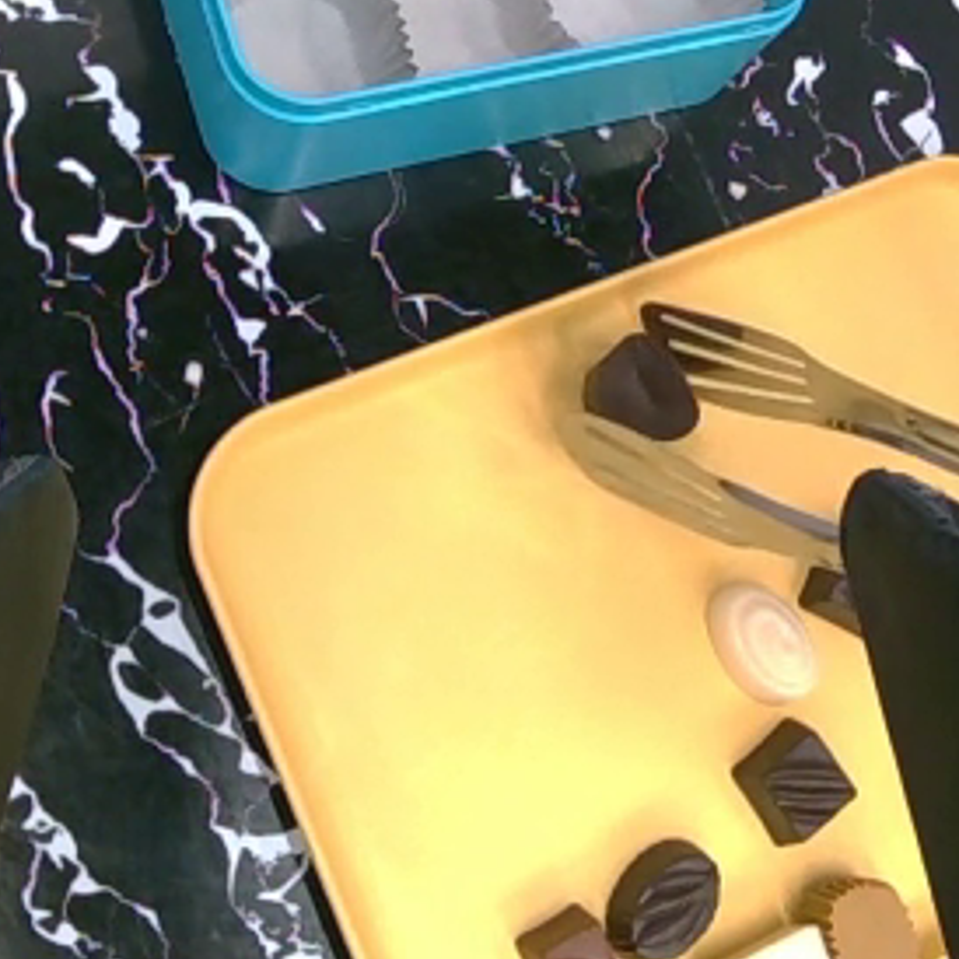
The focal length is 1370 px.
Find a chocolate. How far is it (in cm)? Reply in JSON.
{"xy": [666, 890], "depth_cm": 36.9}
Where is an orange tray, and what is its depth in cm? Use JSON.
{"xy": [495, 701], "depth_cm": 38.3}
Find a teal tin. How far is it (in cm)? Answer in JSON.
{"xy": [271, 131], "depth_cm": 36.6}
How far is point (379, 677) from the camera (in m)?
0.38
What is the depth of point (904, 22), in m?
0.49
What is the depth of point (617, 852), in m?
0.38
